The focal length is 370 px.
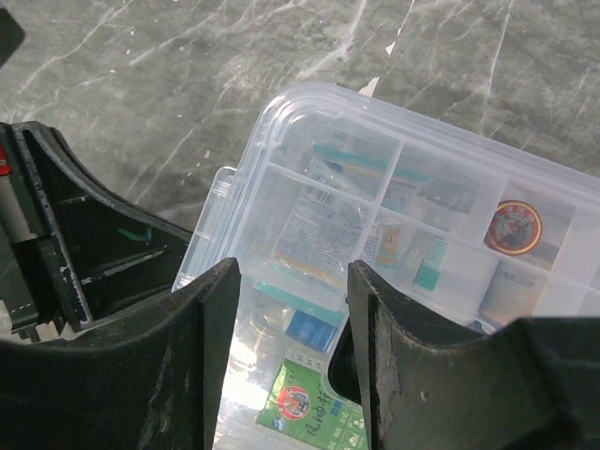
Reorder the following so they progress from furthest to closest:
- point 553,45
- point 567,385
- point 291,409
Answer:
1. point 553,45
2. point 291,409
3. point 567,385

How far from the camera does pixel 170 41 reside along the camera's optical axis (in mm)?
300

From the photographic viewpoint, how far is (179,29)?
0.299 meters

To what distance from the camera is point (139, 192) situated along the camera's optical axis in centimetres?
30.4

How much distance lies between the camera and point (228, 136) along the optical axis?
295 millimetres

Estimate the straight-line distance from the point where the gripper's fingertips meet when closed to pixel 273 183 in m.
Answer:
0.037

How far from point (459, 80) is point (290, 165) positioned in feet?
0.619

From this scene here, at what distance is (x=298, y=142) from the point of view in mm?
157

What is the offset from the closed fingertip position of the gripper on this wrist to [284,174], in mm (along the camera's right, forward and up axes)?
(-7, 10, 37)

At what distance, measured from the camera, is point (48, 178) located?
0.552ft

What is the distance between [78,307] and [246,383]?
90 mm

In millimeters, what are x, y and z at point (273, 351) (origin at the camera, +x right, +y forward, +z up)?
(-14, 155, -54)

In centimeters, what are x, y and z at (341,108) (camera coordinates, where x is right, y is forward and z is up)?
(1.4, 15.3, 4.7)

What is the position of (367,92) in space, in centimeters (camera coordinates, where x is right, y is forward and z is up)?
(4.7, 28.4, 10.0)

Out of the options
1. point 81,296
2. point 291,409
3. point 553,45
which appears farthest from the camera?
point 553,45

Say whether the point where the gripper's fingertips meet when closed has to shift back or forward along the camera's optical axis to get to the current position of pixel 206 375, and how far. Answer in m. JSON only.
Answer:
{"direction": "back", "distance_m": 0.052}

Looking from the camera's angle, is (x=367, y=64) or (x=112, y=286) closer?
(x=112, y=286)

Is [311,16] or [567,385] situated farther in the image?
[311,16]

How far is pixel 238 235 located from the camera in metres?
0.163

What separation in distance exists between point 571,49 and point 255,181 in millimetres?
265

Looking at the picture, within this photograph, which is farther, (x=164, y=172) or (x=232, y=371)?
(x=164, y=172)

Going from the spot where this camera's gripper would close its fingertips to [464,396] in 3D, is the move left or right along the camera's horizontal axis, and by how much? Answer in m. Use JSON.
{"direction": "right", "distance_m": 0.024}

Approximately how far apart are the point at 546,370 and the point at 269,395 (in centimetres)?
13.8

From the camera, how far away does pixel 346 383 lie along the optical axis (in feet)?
0.465

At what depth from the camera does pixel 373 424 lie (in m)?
0.093

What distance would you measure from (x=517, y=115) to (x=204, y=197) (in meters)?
0.248

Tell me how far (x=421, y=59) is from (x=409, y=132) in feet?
0.529
